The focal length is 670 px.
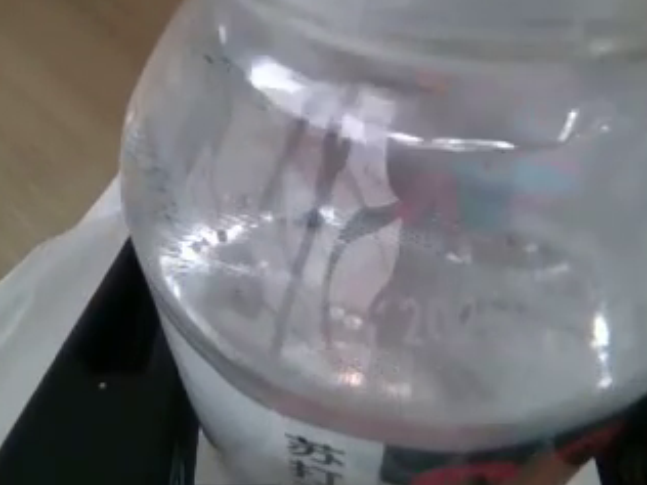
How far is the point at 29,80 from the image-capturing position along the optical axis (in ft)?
1.435

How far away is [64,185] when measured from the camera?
39.0 cm

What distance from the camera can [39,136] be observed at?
16.16 inches

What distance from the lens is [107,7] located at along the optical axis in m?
0.482

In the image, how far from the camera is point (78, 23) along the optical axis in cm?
47.0

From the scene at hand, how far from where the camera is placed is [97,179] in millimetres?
394

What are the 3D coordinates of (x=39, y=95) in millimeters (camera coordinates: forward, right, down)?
(431, -188, -98)

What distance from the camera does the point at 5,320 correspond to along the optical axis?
0.213 metres

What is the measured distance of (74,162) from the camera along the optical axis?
40.0cm

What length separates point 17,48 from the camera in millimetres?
455
